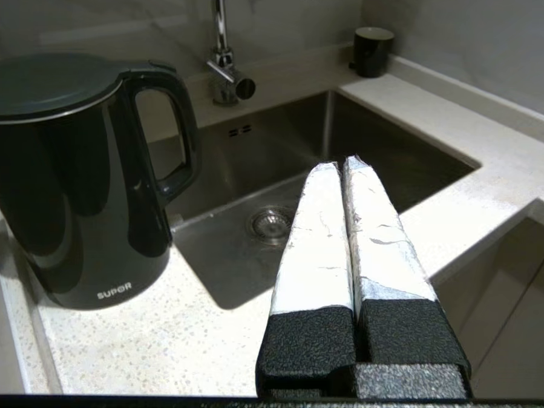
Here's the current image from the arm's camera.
Tell me the width of the kettle in the real world.
A) 11.3 cm
B) 33.7 cm
C) 6.6 cm
D) 19.5 cm
Answer: D
How far does the kettle lie from the point of view of this shot?
A) 28.6 cm
B) 60.5 cm
C) 127.9 cm
Answer: A
